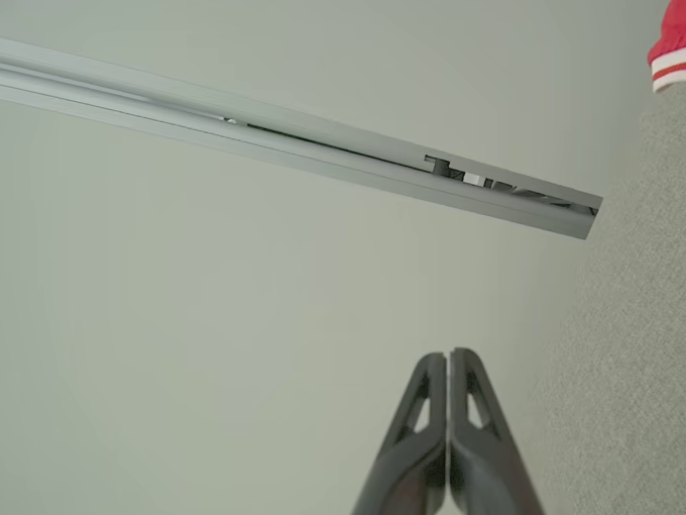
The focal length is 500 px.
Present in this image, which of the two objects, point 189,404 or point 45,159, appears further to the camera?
point 189,404

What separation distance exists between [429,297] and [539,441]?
0.38 metres

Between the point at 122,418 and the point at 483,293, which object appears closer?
the point at 483,293

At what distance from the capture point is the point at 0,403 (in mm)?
975

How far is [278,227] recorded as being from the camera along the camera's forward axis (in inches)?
29.03

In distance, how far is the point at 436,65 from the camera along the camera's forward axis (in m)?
0.62

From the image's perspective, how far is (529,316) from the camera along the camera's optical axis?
72.9cm

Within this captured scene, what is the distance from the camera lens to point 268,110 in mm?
672

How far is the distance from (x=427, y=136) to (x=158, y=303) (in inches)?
18.86

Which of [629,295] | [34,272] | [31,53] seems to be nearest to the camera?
[629,295]

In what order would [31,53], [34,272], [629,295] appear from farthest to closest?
[34,272], [31,53], [629,295]

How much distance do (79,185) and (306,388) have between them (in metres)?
0.44

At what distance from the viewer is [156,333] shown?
33.47 inches

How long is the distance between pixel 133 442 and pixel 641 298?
950 mm

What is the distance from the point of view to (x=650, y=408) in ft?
0.74

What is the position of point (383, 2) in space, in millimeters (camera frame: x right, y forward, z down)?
(49, 599, -300)

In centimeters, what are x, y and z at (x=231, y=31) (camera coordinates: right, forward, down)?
(-13.0, 64.5, -27.1)

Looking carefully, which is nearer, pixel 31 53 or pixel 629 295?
pixel 629 295

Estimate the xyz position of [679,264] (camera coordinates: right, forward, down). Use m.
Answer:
(0.175, 0.233, 0.003)

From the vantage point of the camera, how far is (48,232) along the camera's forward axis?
2.616 feet

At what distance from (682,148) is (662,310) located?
9.9 cm

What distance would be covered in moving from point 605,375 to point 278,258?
54.1 centimetres

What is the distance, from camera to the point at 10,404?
3.188 ft
